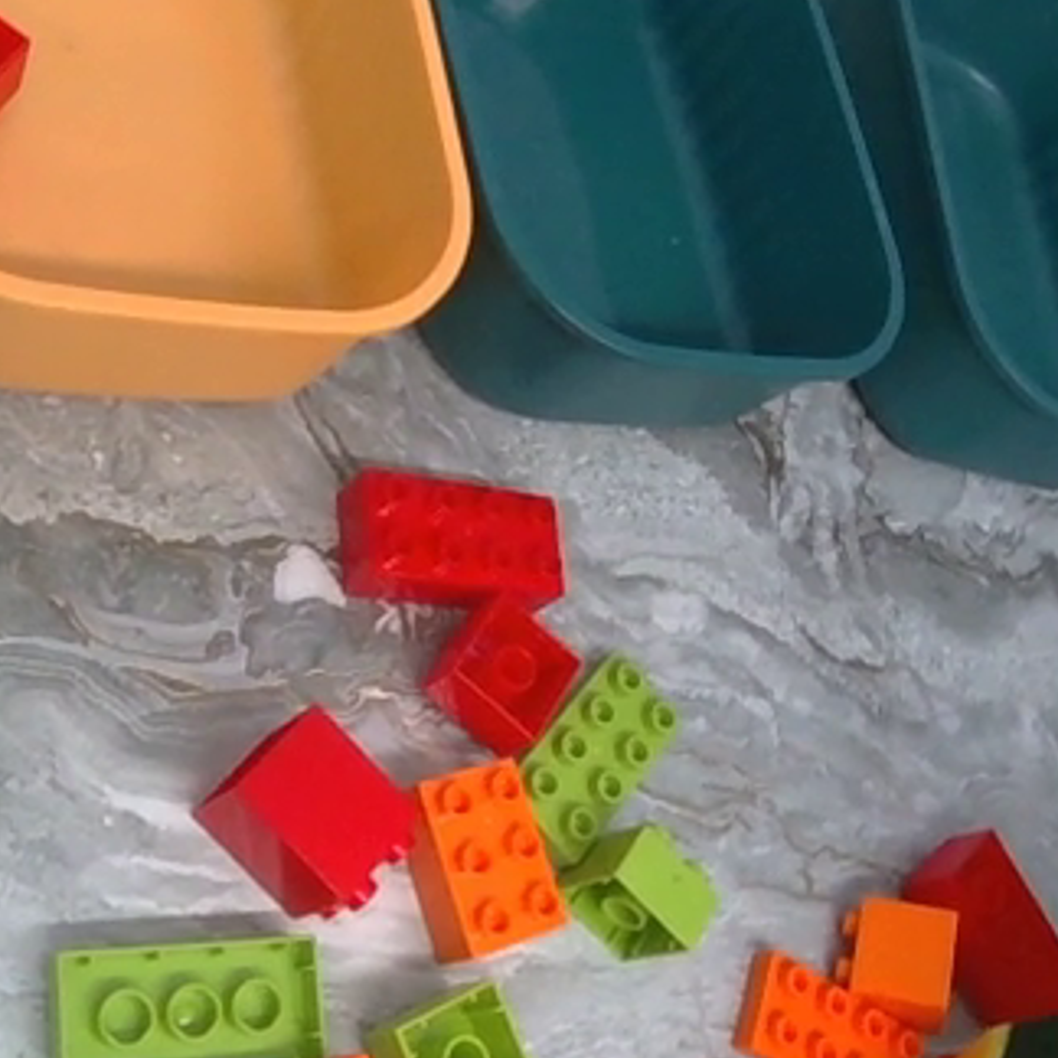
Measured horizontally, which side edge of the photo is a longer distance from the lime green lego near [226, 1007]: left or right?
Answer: right
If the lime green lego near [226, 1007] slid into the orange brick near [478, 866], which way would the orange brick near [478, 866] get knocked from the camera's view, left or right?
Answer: right
